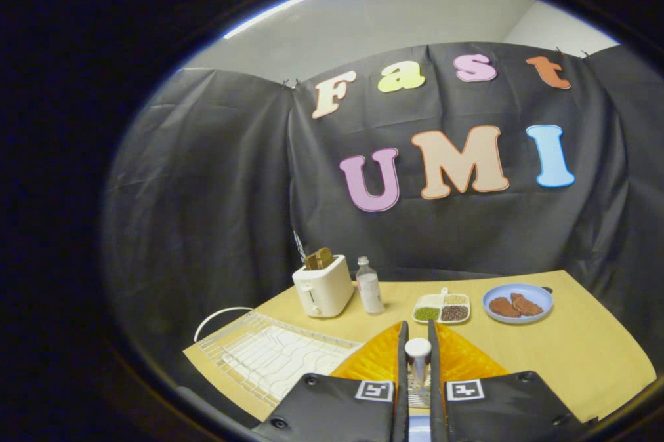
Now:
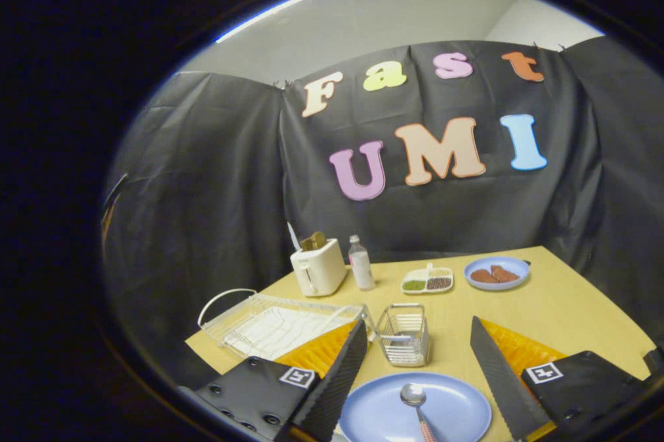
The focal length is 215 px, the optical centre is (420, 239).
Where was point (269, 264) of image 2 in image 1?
[272, 274]
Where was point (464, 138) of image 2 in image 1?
[487, 149]
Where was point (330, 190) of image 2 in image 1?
[339, 199]
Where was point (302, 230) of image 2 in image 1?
[308, 240]
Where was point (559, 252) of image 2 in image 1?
[580, 276]
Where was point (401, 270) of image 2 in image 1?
[413, 292]
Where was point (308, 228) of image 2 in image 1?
[315, 239]
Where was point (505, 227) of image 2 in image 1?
[526, 247]
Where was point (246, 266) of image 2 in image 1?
[247, 276]
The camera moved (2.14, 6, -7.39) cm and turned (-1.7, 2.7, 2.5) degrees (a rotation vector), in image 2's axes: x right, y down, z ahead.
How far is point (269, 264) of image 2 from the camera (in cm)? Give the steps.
In image 1: (272, 274)
Lens distortion: too large to triangulate
Depth by eye ≈ 98.2 cm
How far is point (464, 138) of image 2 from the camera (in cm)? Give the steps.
In image 1: (487, 149)
Lens distortion: too large to triangulate
Depth by eye ≈ 86.7 cm
